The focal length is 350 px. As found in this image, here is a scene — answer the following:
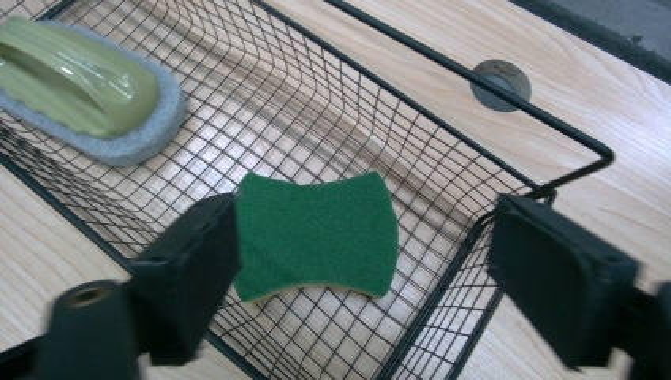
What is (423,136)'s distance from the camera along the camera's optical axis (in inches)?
9.92

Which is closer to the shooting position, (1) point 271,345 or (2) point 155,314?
(2) point 155,314

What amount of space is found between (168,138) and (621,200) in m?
0.322

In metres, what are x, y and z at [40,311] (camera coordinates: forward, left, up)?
(0.209, 0.180, -0.074)

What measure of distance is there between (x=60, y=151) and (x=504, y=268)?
288 millimetres

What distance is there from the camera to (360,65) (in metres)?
0.180

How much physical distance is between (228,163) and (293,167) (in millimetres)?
46

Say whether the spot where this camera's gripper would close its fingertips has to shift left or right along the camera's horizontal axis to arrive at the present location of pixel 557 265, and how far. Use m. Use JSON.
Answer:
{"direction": "right", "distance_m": 0.036}

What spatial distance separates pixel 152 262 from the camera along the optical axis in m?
0.061

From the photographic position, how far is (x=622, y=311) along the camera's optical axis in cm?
6.1

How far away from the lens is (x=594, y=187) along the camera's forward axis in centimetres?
24.6

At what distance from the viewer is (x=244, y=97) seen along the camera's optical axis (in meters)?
0.259

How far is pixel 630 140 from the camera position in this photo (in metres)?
0.259

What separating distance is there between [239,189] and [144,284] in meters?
0.154

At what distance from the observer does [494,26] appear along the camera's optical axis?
291 mm

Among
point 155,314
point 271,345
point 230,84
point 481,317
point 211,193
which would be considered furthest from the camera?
point 230,84

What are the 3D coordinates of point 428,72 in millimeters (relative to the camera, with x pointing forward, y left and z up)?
(273, -74, 94)

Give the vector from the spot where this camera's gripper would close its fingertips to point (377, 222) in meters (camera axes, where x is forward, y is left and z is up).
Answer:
(0.093, -0.016, -0.013)

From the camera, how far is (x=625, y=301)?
0.061m

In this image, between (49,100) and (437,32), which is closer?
(49,100)

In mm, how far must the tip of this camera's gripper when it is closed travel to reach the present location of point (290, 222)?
101

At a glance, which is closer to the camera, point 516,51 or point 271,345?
point 271,345

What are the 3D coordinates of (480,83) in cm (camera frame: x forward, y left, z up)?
(12.8, -5.4, 4.0)

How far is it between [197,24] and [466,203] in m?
0.251

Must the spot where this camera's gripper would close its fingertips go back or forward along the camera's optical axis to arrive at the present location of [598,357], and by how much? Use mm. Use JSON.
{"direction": "back", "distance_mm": 48}

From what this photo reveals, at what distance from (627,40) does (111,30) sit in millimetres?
1326

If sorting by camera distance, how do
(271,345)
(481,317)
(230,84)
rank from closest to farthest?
(481,317) → (271,345) → (230,84)
